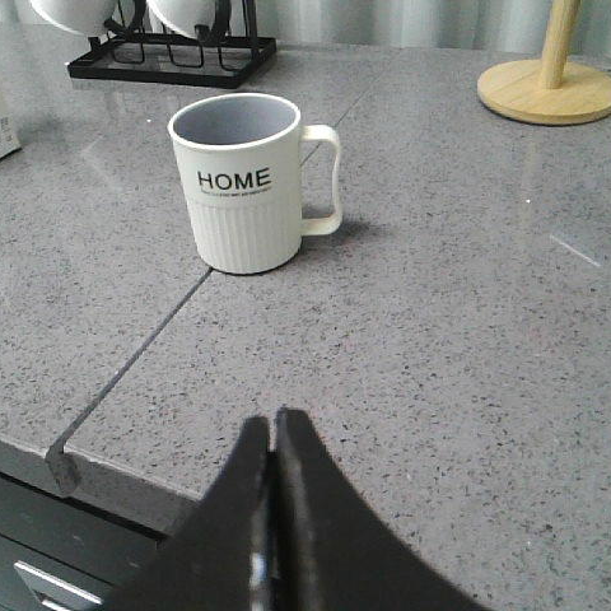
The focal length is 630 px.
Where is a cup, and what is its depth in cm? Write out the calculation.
Position in the image: (236, 223)
Edge pixels: (243, 92), (284, 261)
Apparent size = sqrt((284 - 243)^2 + (261 - 92)^2) = 174 px
Real size: about 11.4 cm
Depth = focal length * real size / apparent size = 630 * 11.4 / 174 = 41.3 cm
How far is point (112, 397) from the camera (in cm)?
34.8
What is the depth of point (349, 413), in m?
0.33
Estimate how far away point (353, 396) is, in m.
0.34
